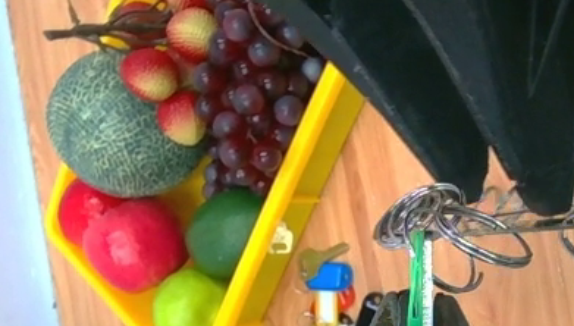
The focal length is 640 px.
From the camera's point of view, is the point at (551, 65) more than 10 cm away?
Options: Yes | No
Yes
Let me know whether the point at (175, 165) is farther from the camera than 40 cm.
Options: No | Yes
Yes
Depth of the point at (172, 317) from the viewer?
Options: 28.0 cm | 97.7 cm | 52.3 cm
52.3 cm
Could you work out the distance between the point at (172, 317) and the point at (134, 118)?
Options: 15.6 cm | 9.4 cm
15.6 cm
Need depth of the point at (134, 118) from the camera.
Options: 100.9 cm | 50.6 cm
50.6 cm
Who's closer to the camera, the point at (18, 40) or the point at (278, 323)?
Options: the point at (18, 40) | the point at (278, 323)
the point at (278, 323)
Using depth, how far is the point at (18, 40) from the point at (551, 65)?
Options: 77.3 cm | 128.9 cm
77.3 cm
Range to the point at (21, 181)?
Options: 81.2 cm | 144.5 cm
81.2 cm
